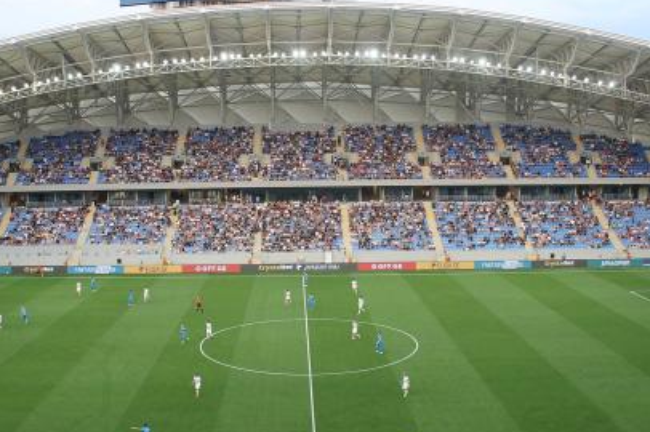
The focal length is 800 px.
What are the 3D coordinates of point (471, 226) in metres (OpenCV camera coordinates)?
(11.45, 0.83, 62.94)

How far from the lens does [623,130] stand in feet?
235

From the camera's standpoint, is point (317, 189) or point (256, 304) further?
point (317, 189)

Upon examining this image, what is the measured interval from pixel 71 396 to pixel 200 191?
38.4m

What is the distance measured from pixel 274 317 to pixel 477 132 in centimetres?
3546

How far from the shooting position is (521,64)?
2537 inches

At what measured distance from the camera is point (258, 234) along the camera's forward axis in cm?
6173

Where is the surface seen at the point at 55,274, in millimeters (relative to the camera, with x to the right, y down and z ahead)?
(-19905, 4298, 57755)

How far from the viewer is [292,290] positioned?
5070cm

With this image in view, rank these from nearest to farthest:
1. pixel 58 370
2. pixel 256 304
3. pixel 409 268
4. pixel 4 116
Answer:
pixel 58 370, pixel 256 304, pixel 409 268, pixel 4 116

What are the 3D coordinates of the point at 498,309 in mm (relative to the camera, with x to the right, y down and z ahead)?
(9648, 5220, 44558)

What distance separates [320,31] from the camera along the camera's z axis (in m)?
61.9

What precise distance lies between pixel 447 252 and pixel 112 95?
32.6m

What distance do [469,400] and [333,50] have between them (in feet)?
135

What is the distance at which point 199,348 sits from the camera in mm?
36594

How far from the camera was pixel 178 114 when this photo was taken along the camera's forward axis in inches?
2852

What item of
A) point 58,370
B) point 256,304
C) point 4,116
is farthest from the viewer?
point 4,116

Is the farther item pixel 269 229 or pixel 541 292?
pixel 269 229

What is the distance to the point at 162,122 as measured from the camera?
2836 inches

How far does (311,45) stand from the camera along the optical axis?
208ft

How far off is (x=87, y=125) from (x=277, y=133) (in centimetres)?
1746

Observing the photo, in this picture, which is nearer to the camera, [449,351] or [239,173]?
[449,351]

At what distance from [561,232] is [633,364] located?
2967 cm
